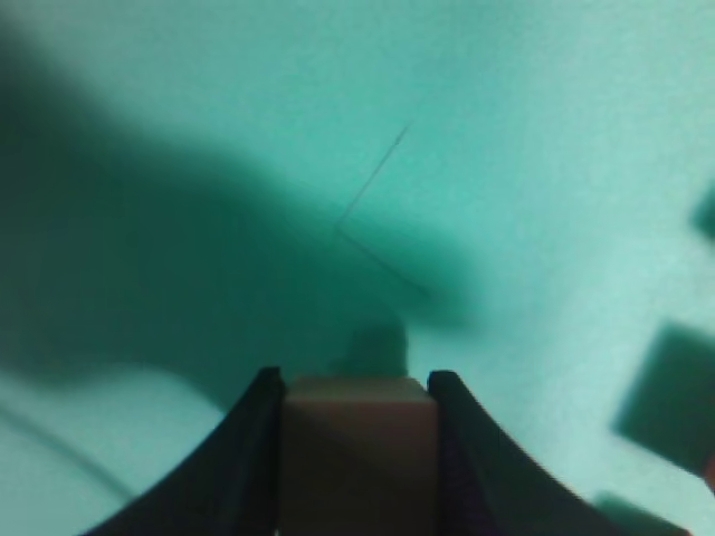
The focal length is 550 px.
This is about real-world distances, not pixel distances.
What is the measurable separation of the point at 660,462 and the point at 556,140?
8.3cm

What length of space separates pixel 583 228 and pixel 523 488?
0.071 m

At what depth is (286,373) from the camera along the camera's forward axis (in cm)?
14.2

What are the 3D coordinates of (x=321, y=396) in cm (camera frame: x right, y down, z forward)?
(-0.7, 2.8, 10.2)

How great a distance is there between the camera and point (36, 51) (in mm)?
140

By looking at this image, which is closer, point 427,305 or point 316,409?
point 316,409

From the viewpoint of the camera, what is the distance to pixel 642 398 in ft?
0.435

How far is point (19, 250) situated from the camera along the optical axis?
0.488 feet

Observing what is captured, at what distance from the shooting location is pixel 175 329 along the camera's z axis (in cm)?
14.5

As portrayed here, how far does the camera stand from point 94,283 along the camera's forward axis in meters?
0.146

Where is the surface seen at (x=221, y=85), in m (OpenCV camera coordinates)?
(-0.033, -0.039, 0.133)

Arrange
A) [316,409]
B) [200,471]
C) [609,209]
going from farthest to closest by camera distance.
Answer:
[609,209]
[316,409]
[200,471]

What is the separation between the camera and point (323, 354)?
5.52 inches

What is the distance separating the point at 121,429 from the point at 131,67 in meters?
0.096

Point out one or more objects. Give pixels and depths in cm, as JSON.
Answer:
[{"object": "tilted cube", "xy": [355, 456], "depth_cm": 10.0}]

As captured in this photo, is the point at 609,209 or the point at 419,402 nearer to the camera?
the point at 419,402

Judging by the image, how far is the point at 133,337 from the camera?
147mm

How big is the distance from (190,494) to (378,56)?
0.321 ft
